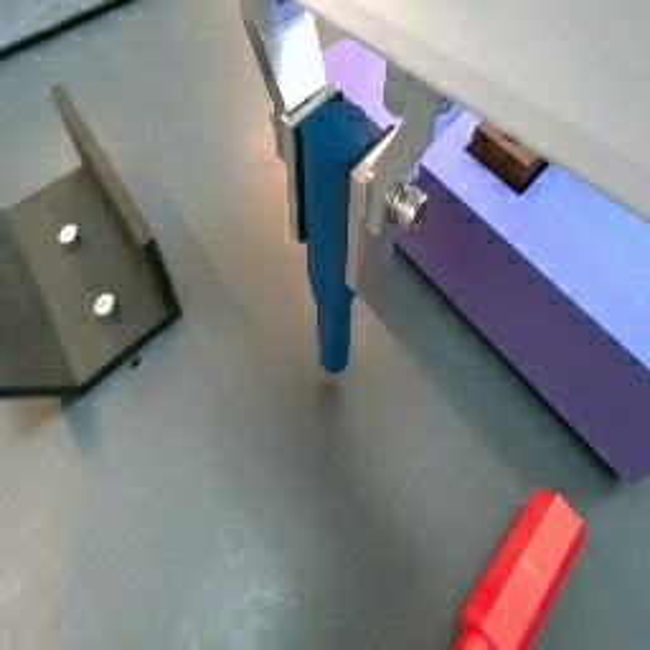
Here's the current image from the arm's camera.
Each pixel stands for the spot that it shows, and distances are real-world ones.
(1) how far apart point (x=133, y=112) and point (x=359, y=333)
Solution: 21.9 cm.
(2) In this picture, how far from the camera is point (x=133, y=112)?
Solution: 29.8 cm.
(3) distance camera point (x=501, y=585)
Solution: 15.0 cm.
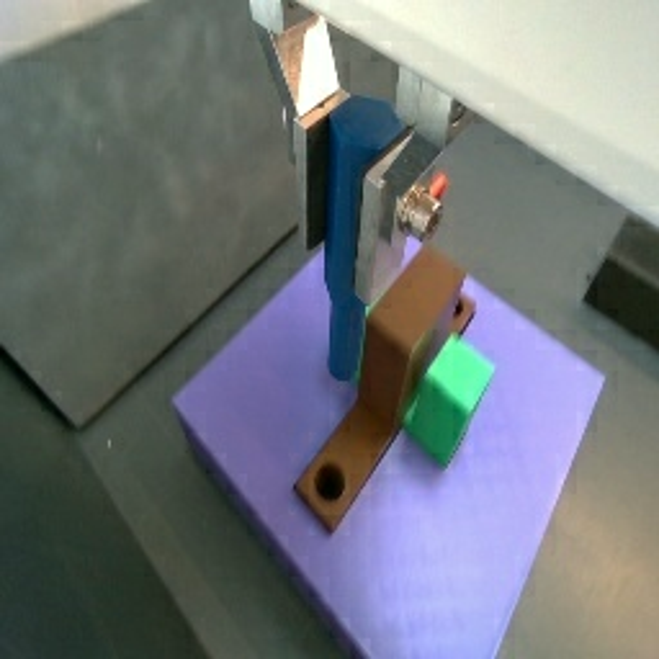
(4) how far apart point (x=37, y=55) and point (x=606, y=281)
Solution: 52.2 cm.
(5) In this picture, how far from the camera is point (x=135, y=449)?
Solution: 32.8 cm.
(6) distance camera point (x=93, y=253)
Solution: 33.5 cm.
